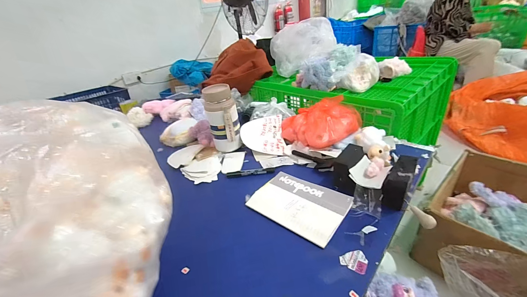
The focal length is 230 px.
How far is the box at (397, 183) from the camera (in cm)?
48.8
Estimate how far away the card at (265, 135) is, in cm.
75.3
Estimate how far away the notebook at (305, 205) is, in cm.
52.5
